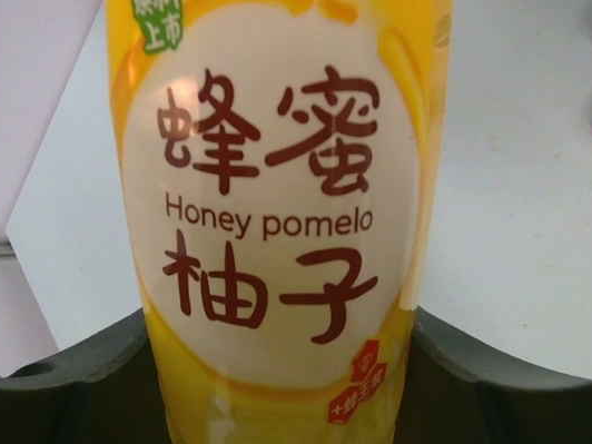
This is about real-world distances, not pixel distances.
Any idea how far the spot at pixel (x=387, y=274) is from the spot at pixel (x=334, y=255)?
About 0.012 m.
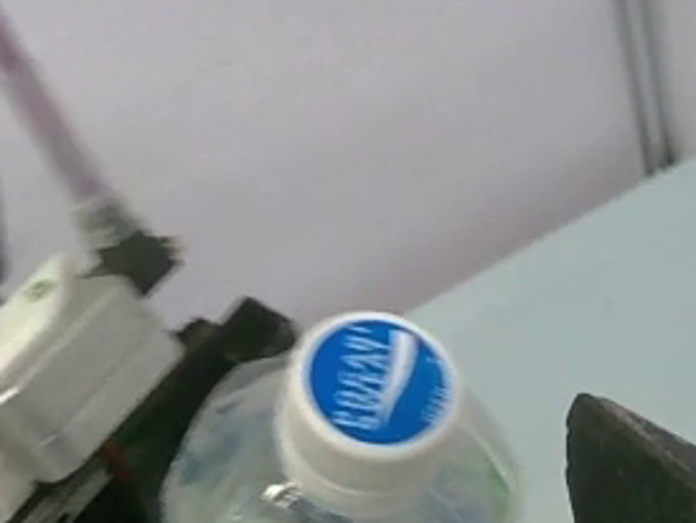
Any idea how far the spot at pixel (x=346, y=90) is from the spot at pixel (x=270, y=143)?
About 0.084 m.
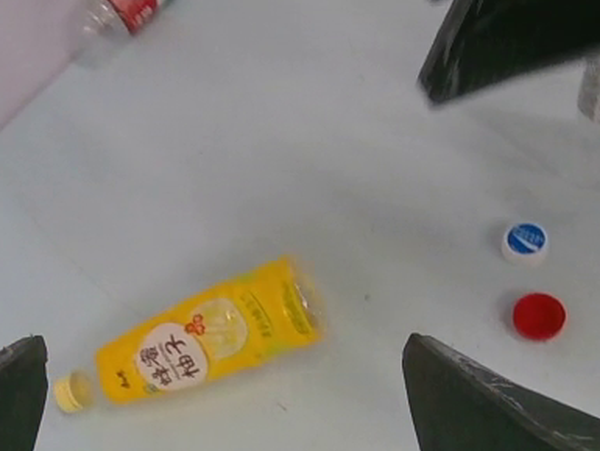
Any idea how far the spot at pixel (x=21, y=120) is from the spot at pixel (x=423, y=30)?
About 0.437 m.
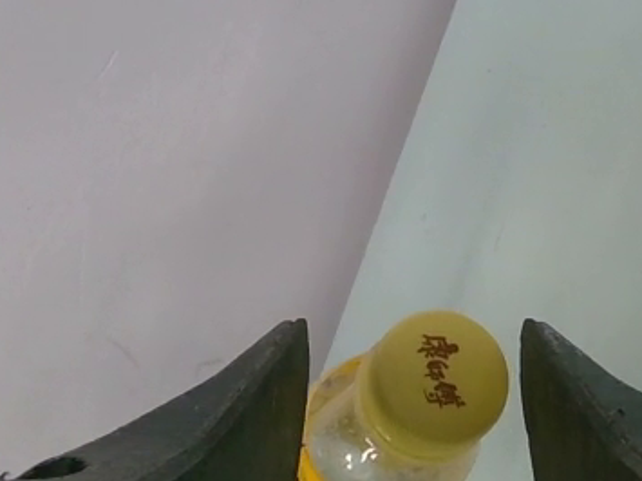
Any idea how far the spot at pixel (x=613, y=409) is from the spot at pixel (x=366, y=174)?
About 0.812 m.
